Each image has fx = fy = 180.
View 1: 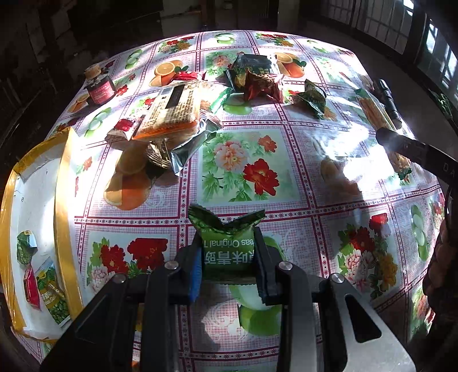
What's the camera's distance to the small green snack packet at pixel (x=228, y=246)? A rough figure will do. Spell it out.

nine centimetres

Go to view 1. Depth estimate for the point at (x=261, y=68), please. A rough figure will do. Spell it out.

twenty-four centimetres

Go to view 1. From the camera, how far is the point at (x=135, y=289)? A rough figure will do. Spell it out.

six centimetres

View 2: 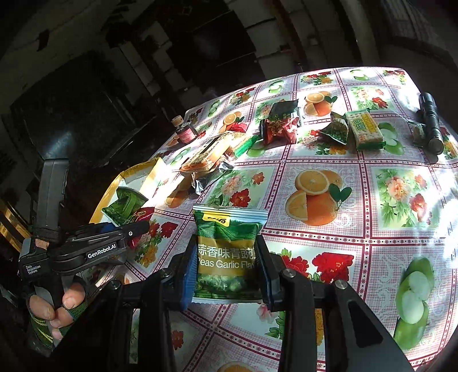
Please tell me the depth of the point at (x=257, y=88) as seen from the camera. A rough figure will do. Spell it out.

forty-seven centimetres

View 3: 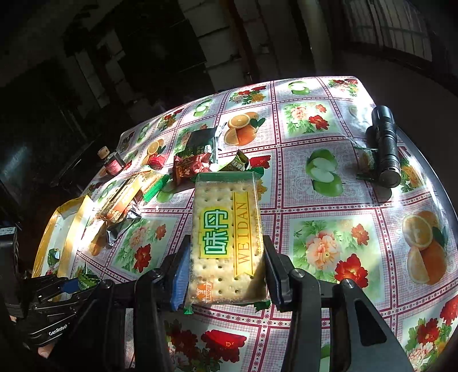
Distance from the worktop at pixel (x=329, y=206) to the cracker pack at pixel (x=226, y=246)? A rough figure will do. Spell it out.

fourteen centimetres

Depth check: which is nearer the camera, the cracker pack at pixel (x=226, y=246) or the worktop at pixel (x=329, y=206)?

the cracker pack

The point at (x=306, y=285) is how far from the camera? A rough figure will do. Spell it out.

six centimetres

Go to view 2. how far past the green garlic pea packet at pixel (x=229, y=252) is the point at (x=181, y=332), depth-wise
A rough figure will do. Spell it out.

four centimetres

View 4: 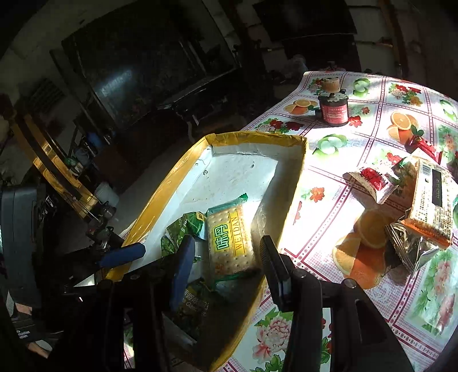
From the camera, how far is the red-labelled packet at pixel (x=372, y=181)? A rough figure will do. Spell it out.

fifteen centimetres

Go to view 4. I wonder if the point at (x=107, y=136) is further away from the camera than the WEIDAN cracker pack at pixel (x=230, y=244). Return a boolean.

true

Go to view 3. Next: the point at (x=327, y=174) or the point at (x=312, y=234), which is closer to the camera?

the point at (x=312, y=234)

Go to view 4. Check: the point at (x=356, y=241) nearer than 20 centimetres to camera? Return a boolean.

true

